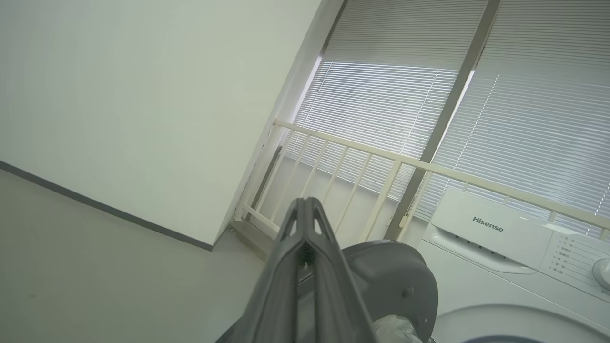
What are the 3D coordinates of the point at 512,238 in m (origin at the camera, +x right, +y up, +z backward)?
(0.386, -0.134, -0.415)

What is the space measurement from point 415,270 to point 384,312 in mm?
57

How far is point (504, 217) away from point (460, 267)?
0.426 ft

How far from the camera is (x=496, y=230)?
1.415ft

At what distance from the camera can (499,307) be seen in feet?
1.280

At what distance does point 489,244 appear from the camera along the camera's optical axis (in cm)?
42.8

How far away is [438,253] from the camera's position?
46.1 cm

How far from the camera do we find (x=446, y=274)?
1.451 feet

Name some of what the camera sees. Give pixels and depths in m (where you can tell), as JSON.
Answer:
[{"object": "washing machine", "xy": [485, 234], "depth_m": 0.436}, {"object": "cream railing", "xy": [392, 156]}, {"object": "pale wall", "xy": [142, 95]}]

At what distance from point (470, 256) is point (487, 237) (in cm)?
5.0

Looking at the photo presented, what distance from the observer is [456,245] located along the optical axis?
1.484ft

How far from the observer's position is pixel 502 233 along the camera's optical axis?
16.71 inches

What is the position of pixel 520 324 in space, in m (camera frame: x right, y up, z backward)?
(0.370, -0.271, -0.371)

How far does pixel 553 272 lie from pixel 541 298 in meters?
0.051

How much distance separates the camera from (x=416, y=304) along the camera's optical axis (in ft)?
0.945
